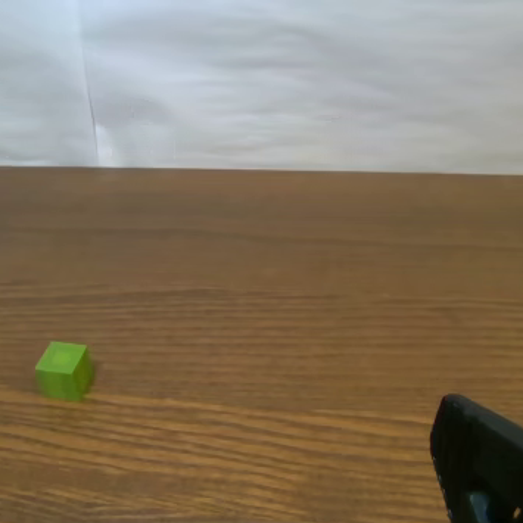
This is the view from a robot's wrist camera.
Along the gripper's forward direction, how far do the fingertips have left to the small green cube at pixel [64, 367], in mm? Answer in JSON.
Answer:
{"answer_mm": 172}
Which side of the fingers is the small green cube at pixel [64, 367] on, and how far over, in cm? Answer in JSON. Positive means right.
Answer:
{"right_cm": -9}
